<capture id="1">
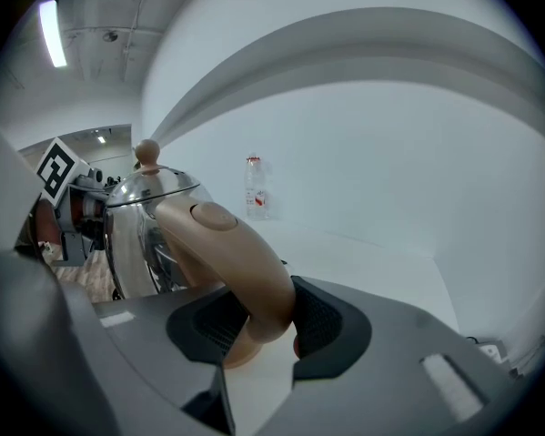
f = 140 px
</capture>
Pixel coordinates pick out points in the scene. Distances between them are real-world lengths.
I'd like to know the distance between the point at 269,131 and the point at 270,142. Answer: About 4.6 centimeters, straight-line.
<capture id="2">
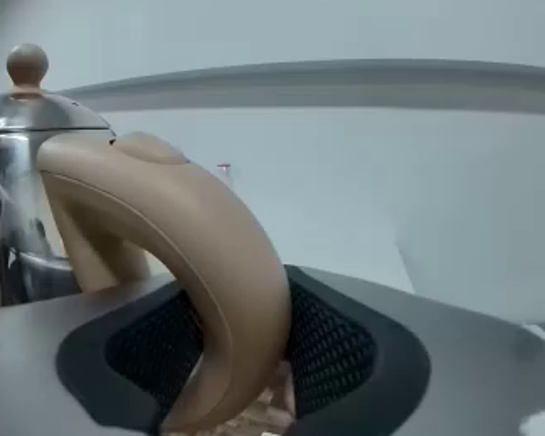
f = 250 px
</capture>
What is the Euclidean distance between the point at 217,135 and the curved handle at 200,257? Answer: About 116.5 centimeters.
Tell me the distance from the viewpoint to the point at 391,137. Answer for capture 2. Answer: Roughly 94.2 centimeters from the viewpoint.
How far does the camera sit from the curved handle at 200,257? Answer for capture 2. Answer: It's 8.3 centimeters away.
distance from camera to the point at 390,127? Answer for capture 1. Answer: Roughly 26.9 centimeters.
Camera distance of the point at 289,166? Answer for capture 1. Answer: Roughly 50.8 centimeters.
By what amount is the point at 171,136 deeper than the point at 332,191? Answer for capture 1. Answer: About 64.0 centimeters.
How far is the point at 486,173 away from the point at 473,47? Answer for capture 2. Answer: 49.8 centimeters
